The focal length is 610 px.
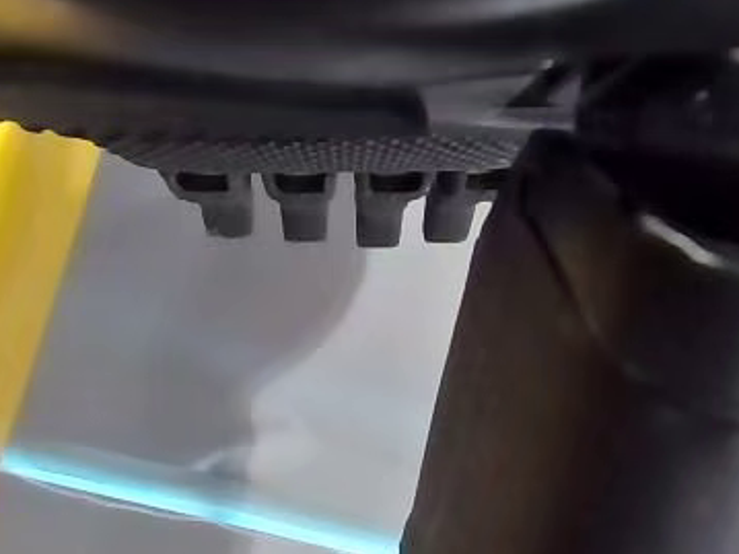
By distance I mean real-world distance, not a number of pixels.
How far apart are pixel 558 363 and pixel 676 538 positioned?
1.5 centimetres

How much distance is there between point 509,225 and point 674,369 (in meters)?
0.023

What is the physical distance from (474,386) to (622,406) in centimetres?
2.0

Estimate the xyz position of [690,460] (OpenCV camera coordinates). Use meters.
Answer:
(0.022, 0.013, 0.043)

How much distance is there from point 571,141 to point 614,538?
33 millimetres

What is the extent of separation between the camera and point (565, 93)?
0.178ft

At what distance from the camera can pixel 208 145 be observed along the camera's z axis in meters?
0.071

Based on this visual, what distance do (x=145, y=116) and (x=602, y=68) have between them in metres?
0.042

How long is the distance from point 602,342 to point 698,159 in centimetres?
1.8

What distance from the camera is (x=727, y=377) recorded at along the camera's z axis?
0.136ft

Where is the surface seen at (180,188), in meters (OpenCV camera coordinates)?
(-0.034, -0.016, 0.107)

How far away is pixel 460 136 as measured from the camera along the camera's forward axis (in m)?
0.065

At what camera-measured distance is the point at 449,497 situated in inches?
2.57

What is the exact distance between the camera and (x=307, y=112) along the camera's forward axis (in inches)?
2.27

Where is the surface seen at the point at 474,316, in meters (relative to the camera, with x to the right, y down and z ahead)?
(0.011, 0.004, 0.067)

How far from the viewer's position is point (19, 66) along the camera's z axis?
0.177 ft

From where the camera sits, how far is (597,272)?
4.7 cm

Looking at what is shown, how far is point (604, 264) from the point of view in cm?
4.6
